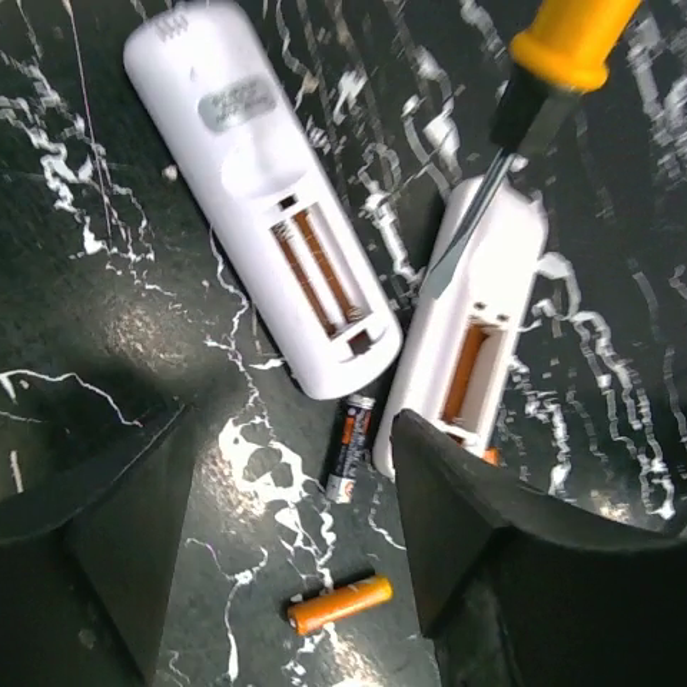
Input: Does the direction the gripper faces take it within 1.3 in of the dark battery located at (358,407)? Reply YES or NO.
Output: NO
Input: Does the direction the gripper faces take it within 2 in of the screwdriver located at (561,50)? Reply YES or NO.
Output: NO
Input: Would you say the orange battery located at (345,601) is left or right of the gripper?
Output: right
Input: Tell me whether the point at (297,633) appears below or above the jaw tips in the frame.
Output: below
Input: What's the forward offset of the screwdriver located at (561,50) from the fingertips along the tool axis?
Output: approximately 2.5 cm
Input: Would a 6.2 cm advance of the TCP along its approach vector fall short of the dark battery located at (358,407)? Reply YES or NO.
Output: NO
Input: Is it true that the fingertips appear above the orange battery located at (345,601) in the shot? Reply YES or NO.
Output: YES
